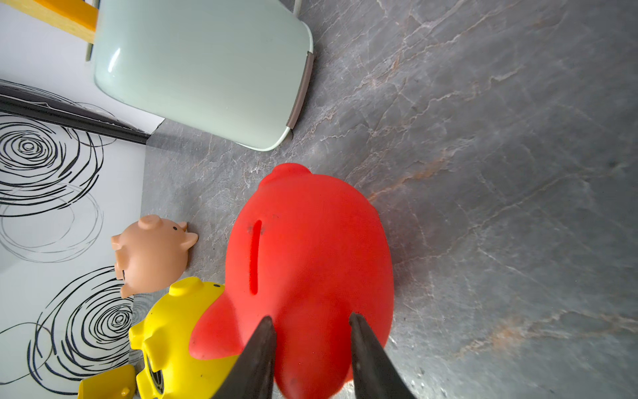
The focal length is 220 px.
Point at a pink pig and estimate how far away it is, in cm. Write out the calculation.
Position in the image: (151, 247)
Edge pixels: (148, 215), (163, 288)
Apparent size = √((163 - 148)² + (288 - 215)²) = 75 px
Real size ≈ 11.5 cm
Depth = focal length · real size / apparent size = 220 · 11.5 / 75 = 33.7 cm
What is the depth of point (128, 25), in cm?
13.3
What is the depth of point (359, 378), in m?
0.075
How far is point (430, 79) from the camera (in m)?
0.163
